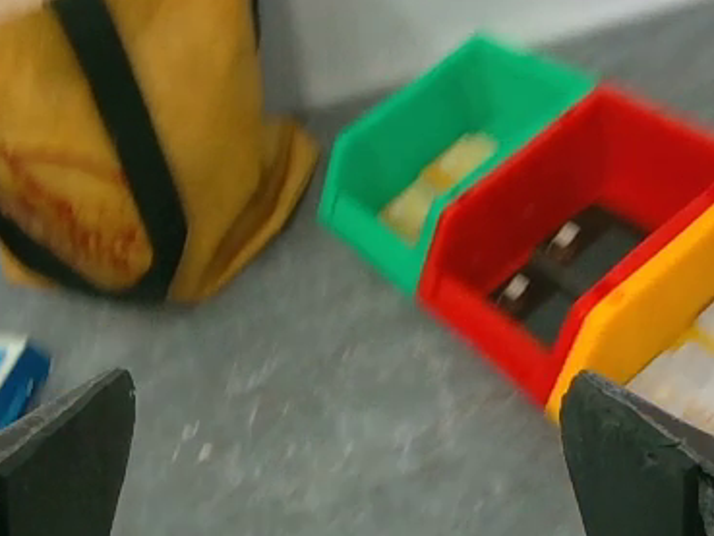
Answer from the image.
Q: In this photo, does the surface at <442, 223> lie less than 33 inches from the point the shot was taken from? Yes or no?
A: Yes.
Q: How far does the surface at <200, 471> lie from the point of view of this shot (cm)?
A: The camera is separated from the surface at <200, 471> by 50.4 centimeters.
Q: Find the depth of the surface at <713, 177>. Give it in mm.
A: The depth of the surface at <713, 177> is 450 millimeters.
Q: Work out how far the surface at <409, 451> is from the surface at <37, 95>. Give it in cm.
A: Measured in 3D, the distance from the surface at <409, 451> to the surface at <37, 95> is 30.9 centimeters.
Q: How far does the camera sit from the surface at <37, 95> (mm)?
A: Looking through the camera, the surface at <37, 95> is about 451 millimeters away.
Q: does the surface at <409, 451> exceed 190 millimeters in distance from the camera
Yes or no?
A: Yes.
